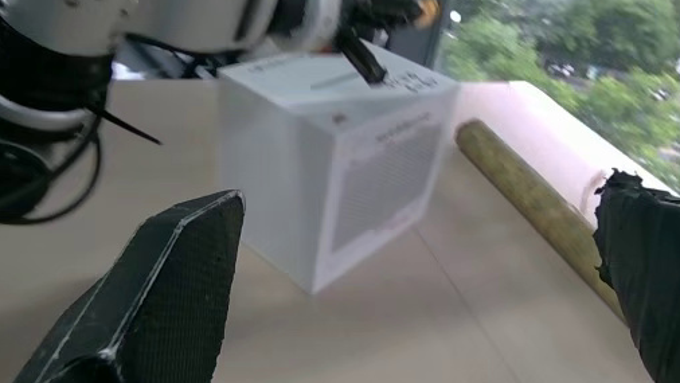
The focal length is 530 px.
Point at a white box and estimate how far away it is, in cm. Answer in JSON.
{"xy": [331, 157], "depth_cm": 34.7}
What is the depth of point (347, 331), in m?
0.389
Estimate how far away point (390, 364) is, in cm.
37.1
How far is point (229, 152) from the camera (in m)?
0.415
